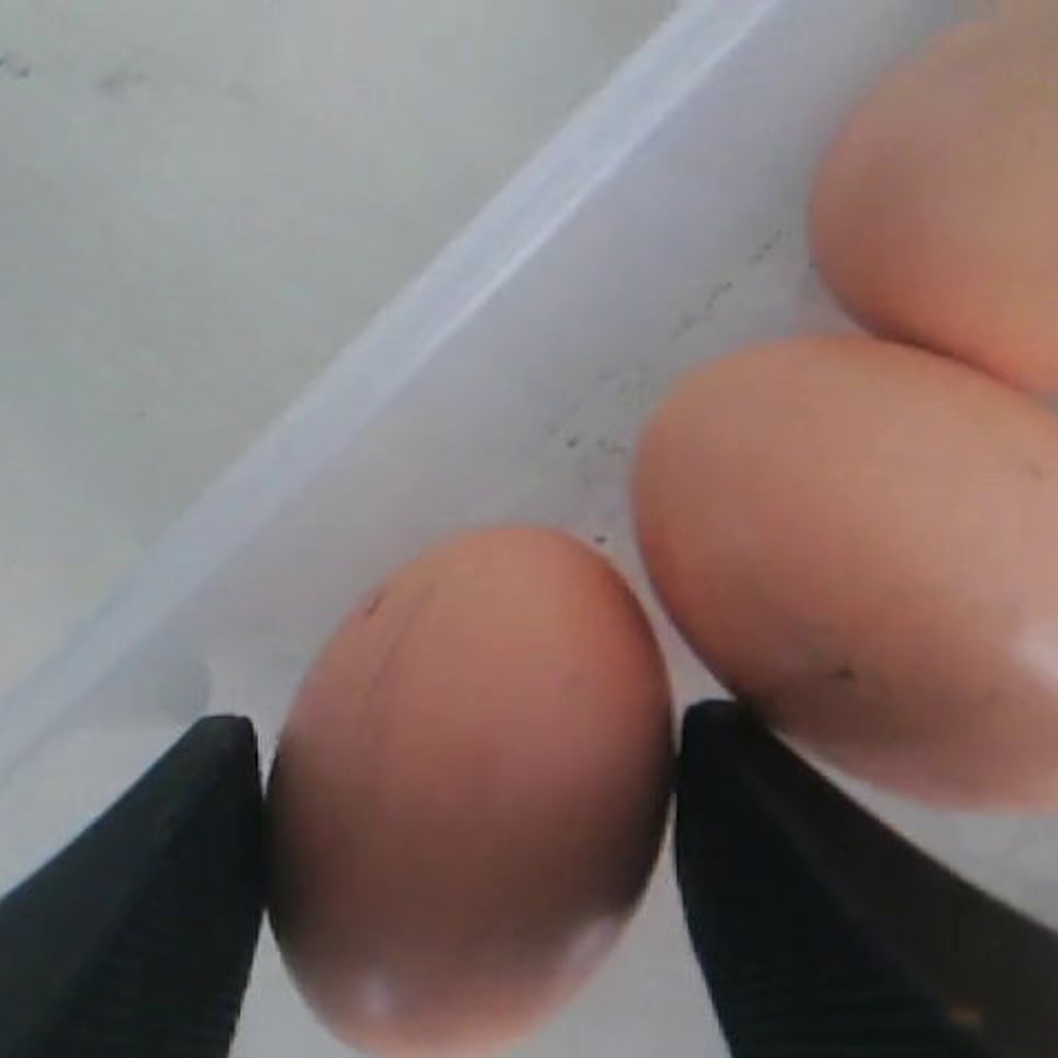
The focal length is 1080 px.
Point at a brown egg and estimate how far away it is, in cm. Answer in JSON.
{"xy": [472, 772], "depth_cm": 10.0}
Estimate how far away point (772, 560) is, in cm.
10.4
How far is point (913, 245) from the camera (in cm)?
10.9
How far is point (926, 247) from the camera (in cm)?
10.8
